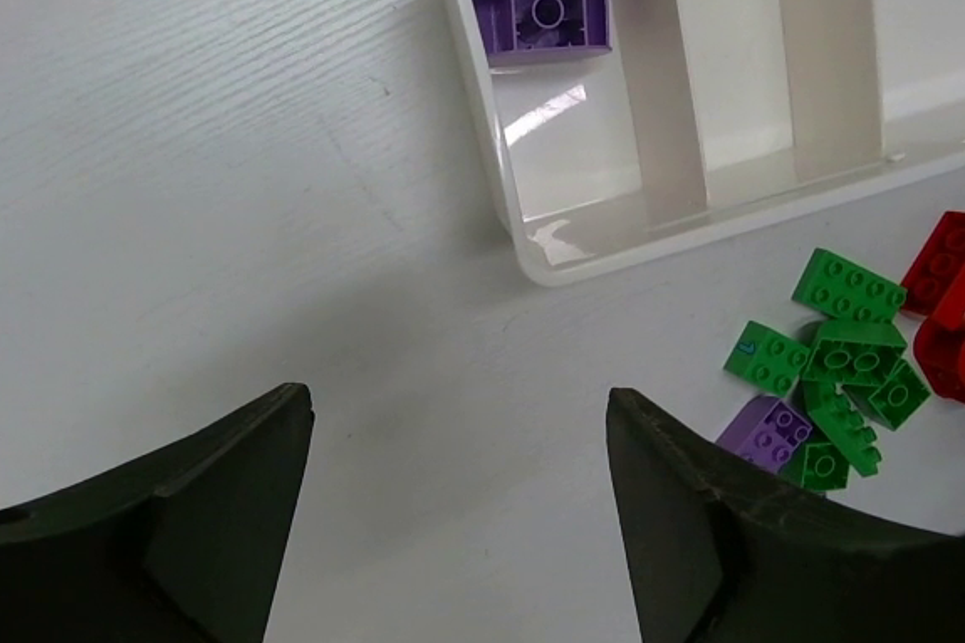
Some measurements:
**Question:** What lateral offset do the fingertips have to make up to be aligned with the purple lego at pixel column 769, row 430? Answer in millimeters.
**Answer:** With respect to the gripper tips, the lateral displacement of the purple lego at pixel column 769, row 430 is 169 millimeters to the right.

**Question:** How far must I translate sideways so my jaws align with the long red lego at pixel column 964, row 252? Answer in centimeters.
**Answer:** The horizontal offset in the image from the tool tip to the long red lego at pixel column 964, row 252 is 27.4 centimeters to the right.

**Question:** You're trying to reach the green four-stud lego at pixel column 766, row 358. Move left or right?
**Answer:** To grasp the green four-stud lego at pixel column 766, row 358, the jaws have to slide right.

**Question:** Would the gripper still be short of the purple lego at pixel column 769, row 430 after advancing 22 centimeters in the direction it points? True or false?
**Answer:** false

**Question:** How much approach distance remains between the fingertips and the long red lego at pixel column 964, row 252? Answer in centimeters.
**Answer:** Looking down the gripper's axis, the fingertips are behind the long red lego at pixel column 964, row 252 by 18.2 centimeters.

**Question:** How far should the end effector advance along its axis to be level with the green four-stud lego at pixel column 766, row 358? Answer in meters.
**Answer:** The remaining forward travel before the fingers are even with the green four-stud lego at pixel column 766, row 358 is 0.133 meters.

